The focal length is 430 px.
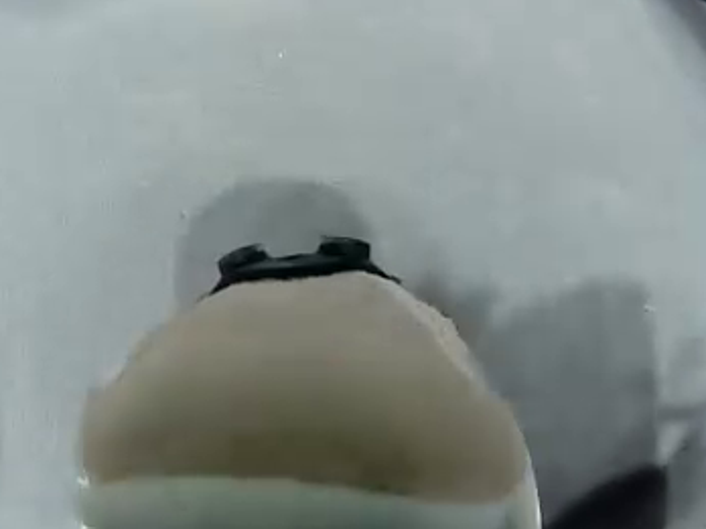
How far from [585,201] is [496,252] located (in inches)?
2.14

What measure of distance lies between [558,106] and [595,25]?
0.080m

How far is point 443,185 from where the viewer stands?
15.8 centimetres

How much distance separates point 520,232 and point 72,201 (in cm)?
17.4

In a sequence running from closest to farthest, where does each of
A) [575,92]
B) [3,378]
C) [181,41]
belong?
[3,378] < [181,41] < [575,92]

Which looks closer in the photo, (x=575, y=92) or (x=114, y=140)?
(x=114, y=140)

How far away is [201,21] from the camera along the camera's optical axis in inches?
6.12

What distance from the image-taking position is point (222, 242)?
14.3 cm

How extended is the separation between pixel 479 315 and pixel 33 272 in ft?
0.556

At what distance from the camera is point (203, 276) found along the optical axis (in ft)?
0.462

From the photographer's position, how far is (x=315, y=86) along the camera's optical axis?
15.7 centimetres

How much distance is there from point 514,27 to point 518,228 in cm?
10.3

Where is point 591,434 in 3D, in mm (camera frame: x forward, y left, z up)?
(154, -106, -71)

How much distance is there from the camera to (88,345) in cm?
13.1

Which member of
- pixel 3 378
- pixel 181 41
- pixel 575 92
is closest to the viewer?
pixel 3 378

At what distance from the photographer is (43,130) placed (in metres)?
0.139

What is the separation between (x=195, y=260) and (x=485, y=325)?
4.20 inches

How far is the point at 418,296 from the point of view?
5.92 inches

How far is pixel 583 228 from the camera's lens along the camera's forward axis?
166mm

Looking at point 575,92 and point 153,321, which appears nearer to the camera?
point 153,321

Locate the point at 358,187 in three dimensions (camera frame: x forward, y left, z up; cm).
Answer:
(15.3, -0.2, 2.8)

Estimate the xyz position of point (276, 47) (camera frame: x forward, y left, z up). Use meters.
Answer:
(0.158, 0.028, 0.089)
